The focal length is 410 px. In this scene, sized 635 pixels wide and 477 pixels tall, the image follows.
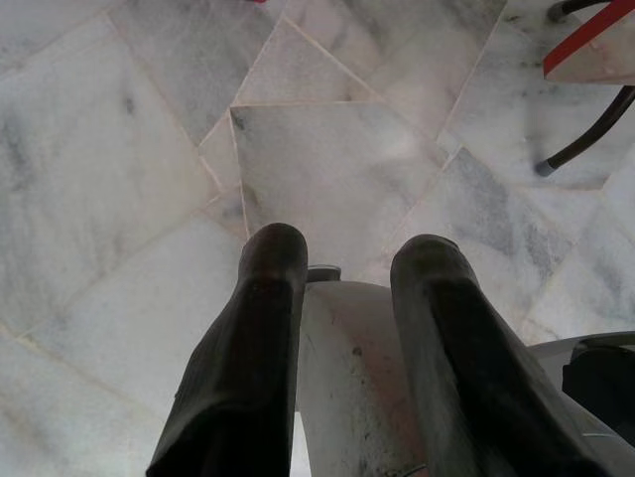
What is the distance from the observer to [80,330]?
23.42 inches

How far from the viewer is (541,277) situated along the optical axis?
0.705 m

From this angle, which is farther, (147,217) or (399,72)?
(399,72)

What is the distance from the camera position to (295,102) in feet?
2.117

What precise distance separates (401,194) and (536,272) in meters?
0.280

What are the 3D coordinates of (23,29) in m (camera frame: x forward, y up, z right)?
(0.594, 0.305, -0.439)

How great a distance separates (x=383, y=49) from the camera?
670 millimetres

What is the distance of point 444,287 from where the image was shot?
76 millimetres

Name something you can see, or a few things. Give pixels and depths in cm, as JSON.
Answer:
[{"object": "marble floor", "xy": [119, 148], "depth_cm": 60.8}]

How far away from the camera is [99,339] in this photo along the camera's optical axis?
1.961 feet

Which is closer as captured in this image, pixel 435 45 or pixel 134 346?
pixel 134 346

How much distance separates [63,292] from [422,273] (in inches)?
25.81

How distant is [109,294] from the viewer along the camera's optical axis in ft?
1.973

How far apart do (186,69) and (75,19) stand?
6.85 inches

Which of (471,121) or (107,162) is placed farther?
(471,121)

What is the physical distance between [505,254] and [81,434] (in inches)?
28.61

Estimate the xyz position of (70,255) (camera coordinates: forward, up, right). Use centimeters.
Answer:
(59.7, -2.9, -37.2)

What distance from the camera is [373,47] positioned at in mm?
668
